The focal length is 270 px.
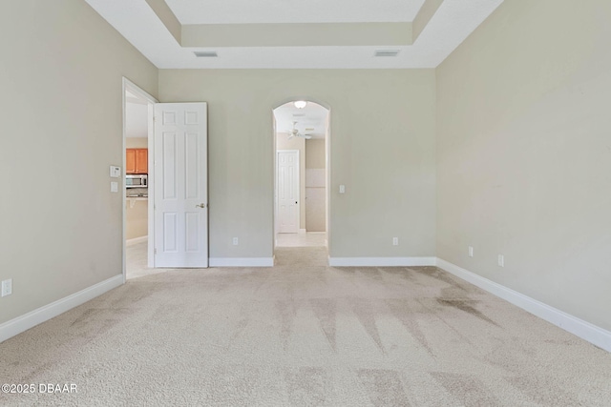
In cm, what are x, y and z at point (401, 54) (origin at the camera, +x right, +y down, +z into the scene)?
(129, -200, 366)

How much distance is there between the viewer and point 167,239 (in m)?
3.96

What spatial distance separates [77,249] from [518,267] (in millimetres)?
4152

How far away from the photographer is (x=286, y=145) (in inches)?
315

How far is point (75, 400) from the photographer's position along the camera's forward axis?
1349 millimetres

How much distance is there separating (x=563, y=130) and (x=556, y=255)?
1.00 m

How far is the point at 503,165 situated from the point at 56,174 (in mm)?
4147

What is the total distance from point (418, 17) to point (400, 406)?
3.82 m

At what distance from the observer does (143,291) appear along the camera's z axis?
118 inches

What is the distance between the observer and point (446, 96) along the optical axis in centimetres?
379

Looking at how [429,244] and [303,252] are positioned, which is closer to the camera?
[429,244]

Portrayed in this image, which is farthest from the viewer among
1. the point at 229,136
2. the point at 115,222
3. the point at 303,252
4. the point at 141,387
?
the point at 303,252

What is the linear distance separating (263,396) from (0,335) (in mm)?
1966

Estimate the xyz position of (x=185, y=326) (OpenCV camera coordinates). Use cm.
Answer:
(-95, 97, 216)

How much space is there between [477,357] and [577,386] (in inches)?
17.6

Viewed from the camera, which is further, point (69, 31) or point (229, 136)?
point (229, 136)

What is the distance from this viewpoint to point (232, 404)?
1323 mm

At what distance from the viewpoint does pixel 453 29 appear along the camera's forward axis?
10.2 ft

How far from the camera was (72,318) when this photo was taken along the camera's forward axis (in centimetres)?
229

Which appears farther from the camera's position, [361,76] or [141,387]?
[361,76]

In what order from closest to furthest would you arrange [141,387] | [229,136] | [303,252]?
[141,387] → [229,136] → [303,252]

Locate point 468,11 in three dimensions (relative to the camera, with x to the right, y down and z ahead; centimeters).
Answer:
(169, -199, 282)

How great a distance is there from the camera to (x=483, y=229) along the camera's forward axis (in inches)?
120
